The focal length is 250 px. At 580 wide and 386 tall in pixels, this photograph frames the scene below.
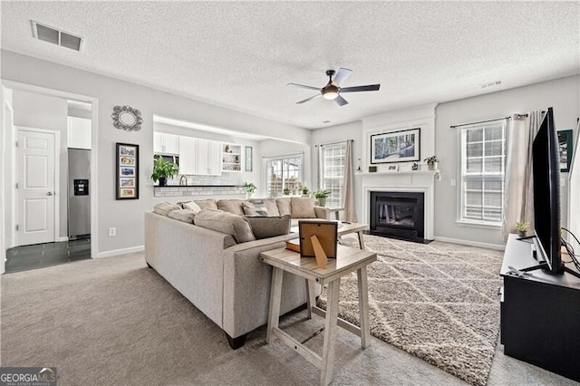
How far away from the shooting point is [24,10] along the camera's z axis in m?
2.22

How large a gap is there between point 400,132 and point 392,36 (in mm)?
2808

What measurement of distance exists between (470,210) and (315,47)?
3.88 m

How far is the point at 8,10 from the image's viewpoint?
2.22 meters

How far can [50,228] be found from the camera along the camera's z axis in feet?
15.1

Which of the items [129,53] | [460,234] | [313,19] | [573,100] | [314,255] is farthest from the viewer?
[460,234]

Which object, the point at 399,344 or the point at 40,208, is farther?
the point at 40,208

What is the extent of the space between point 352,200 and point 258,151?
3.81 meters

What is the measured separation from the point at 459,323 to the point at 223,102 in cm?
460

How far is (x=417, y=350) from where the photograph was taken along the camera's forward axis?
1584 millimetres

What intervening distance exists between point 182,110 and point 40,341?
362 centimetres

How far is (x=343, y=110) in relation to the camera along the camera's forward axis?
5117mm

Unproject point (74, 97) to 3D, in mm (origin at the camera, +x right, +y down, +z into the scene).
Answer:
(-2901, -1289, 3375)

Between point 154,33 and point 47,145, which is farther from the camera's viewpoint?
point 47,145

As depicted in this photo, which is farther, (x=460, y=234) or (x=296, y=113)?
(x=296, y=113)

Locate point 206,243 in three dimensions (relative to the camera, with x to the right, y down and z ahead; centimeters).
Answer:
(-62, 37, 185)

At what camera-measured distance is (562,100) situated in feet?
11.6

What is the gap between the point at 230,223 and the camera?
1.79 m

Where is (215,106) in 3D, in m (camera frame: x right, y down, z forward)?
(-1.43, -1.65, 4.79)

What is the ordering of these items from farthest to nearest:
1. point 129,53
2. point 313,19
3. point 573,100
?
point 573,100 → point 129,53 → point 313,19

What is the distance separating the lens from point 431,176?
15.5ft

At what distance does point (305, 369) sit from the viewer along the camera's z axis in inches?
56.7

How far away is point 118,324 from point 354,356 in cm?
172
